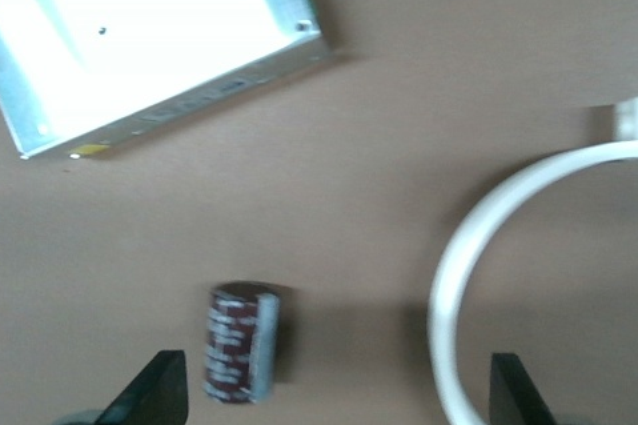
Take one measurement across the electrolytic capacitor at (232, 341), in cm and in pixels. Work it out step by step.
True size ≈ 2.9 cm
Edge pixels: (207, 340), (276, 345)
Size in the image = √((276 - 207)² + (345 - 340)²) = 69 px
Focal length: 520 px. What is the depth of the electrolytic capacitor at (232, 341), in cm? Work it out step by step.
Distance = focal length × true size / size in the image = 520 × 2.9 / 69 = 21.9 cm
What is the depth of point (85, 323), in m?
0.248
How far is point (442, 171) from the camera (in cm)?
23.4
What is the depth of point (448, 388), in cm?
21.5
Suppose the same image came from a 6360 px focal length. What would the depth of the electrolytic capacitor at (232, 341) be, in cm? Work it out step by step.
Distance = focal length × true size / size in the image = 6360 × 2.9 / 69 = 267.3 cm
